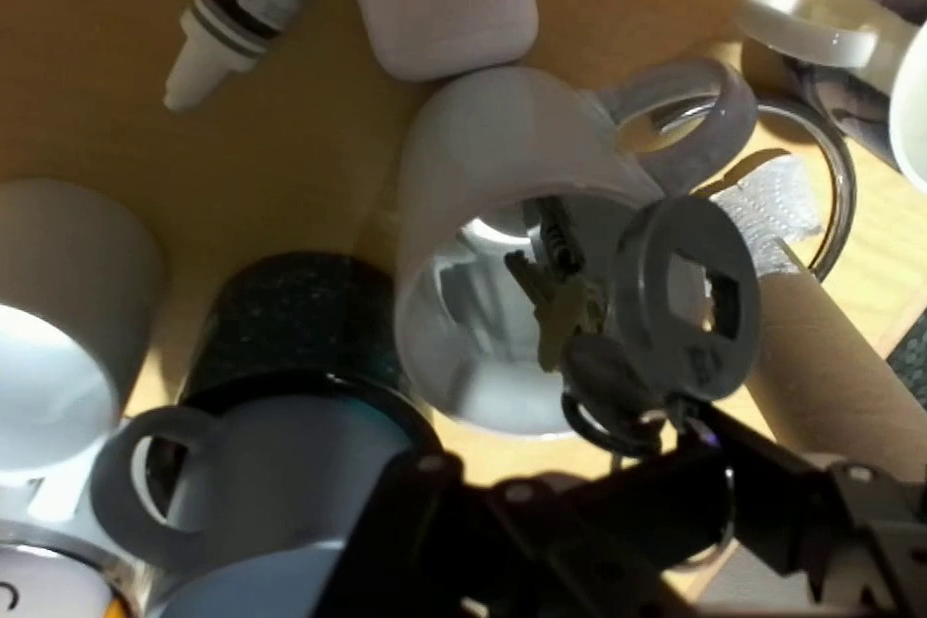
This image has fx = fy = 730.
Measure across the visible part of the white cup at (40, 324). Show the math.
True size: about 10.7 cm
Edge pixels: (40, 475), (41, 179)
Size in pixels = sqrt((41 - 40)^2 + (475 - 179)^2) = 296 px
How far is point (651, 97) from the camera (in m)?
0.250
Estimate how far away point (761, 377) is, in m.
0.259
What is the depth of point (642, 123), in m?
0.296
